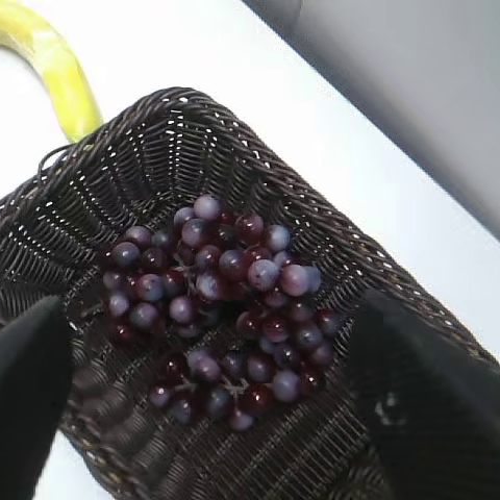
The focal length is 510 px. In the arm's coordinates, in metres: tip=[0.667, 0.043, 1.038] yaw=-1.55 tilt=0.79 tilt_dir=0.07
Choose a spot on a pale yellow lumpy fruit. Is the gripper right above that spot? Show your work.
Pale yellow lumpy fruit: pixel (4, 23)
Spot straight below the gripper: (226, 392)
Gap right in the image: about -0.174 m
Gap up in the image: about 0.290 m
Image right, in the arm's axes = (cos(yaw), sin(yaw)) = (cos(-1.55), sin(-1.55)) = (0.021, -1.000)
Image up, in the arm's axes = (-sin(yaw), cos(yaw)) = (1.000, 0.021)
Move = gap right * image right + gap up * image up = -0.174 * (0.021, -1.000) + 0.290 * (1.000, 0.021) = (0.286, 0.180) m
Goal = tip + move = (0.667, 0.043) + (0.286, 0.180) = (0.953, 0.223) m
Length of the move = sqrt(0.286^2 + 0.180^2) = 0.338 m
Lined up (within 0.02 m)? 0.338 >= 0.02, so no
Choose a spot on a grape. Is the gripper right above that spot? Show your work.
Grape: pixel (264, 271)
Spot straight below the gripper: (226, 392)
Gap right in the image: about 0.023 m
Gap up in the image: about 0.064 m
Image right, in the arm's axes = (cos(yaw), sin(yaw)) = (cos(-1.55), sin(-1.55)) = (0.021, -1.000)
Image up, in the arm's axes = (-sin(yaw), cos(yaw)) = (1.000, 0.021)
Move = gap right * image right + gap up * image up = 0.023 * (0.021, -1.000) + 0.064 * (1.000, 0.021) = (0.064, -0.022) m
Goal = tip + move = (0.667, 0.043) + (0.064, -0.022) = (0.731, 0.021) m
Length of the move = sqrt(0.064^2 + (-0.022)^2) = 0.068 m
Lined up (within 0.02 m)? 0.068 >= 0.02, so no
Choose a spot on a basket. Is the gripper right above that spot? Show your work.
Basket: pixel (173, 148)
Spot straight below the gripper: (226, 392)
Gap right in the image: about -0.033 m
Gap up in the image: about 0.160 m
Image right, in the arm's axes = (cos(yaw), sin(yaw)) = (cos(-1.55), sin(-1.55)) = (0.021, -1.000)
Image up, in the arm's axes = (-sin(yaw), cos(yaw)) = (1.000, 0.021)
Move = gap right * image right + gap up * image up = -0.033 * (0.021, -1.000) + 0.160 * (1.000, 0.021) = (0.159, 0.036) m
Goal = tip + move = (0.667, 0.043) + (0.159, 0.036) = (0.826, 0.079) m
Length of the move = sqrt(0.159^2 + 0.036^2) = 0.163 m
Lined up (within 0.02 m)? 0.163 >= 0.02, so no
